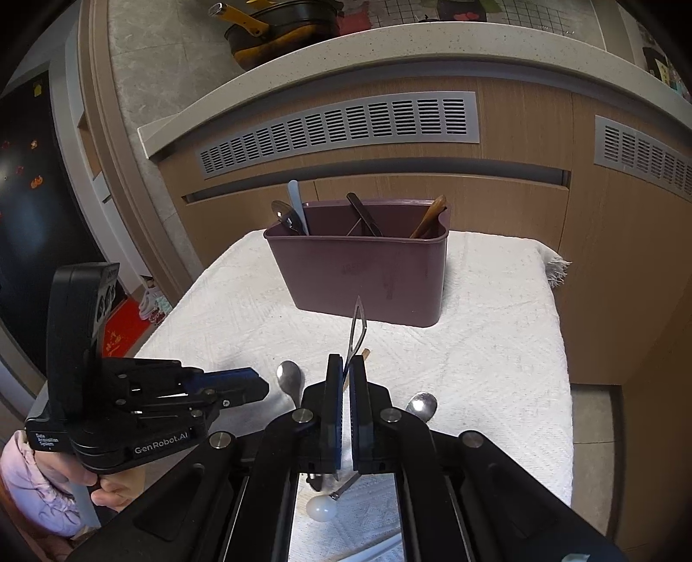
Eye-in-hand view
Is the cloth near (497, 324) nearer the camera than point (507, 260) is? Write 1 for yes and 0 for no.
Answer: 1
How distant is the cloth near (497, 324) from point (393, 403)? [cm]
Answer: Estimated: 14.1 centimetres.
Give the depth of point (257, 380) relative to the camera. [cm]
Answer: Its depth is about 18.6 centimetres.
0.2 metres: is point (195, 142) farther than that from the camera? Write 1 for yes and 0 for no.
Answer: 1
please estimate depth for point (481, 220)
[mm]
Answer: Roughly 378 millimetres.
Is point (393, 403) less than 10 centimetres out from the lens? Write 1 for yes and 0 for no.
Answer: 0
